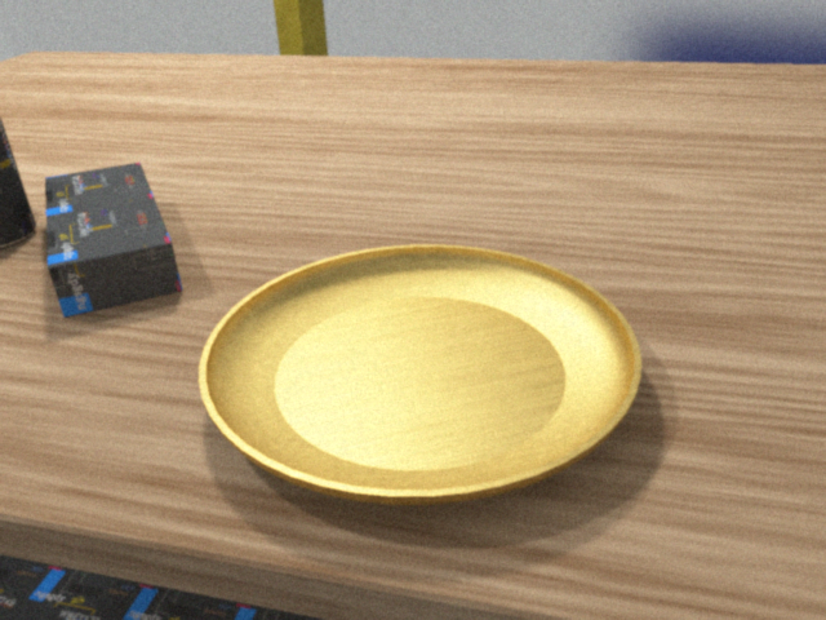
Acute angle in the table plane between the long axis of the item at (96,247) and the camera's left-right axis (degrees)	65 deg
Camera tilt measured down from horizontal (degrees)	31 deg
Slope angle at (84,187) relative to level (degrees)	0 deg
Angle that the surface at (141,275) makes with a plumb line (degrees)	0 deg
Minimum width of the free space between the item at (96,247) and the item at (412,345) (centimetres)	7.8 cm
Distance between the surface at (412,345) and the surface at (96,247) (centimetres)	23.1 cm
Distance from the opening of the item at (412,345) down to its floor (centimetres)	2.1 cm
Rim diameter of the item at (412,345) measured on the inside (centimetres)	23.6 cm
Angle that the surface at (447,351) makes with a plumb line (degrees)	90 deg
